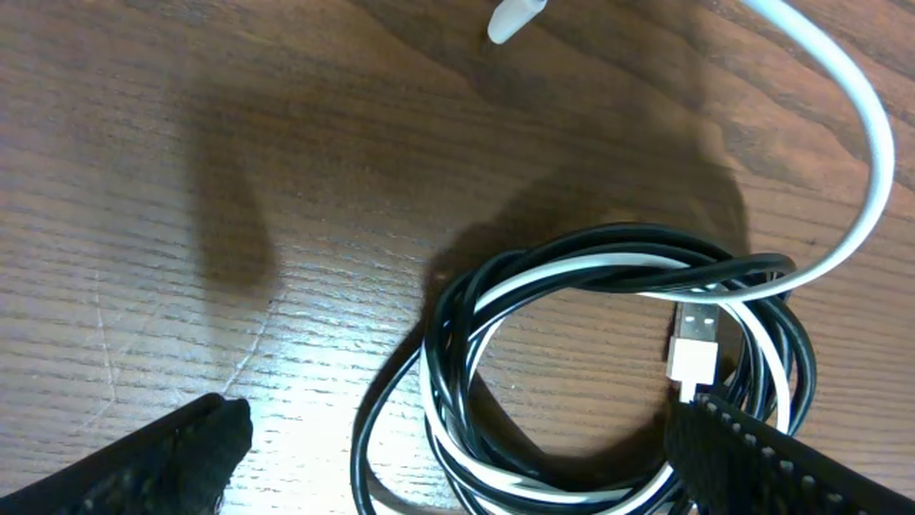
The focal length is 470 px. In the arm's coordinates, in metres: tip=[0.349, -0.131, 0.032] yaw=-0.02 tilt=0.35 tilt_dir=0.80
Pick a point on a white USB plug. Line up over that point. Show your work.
White USB plug: pixel (691, 355)
Going straight down, the gripper lands at: (429, 362)
Gap right in the picture ≈ 0.084 m
Gap up in the picture ≈ -0.006 m
Picture right, in the arm's axes = (cos(yaw), sin(yaw)) = (cos(-0.02), sin(-0.02)) = (1.000, -0.020)
Picture up, in the arm's axes = (-sin(yaw), cos(yaw)) = (0.020, 1.000)
Move = gap right × picture right + gap up × picture up = 0.084 × (1.000, -0.020) + (-0.006) × (0.020, 1.000) = (0.084, -0.008) m
Target = tip + move = (0.349, -0.131) + (0.084, -0.008) = (0.433, -0.139) m
Length of the move = √(0.084² + (-0.008)²) = 0.084 m
Lined up to begin with (within 0.02 m)? 0.084 ≥ 0.02, so no
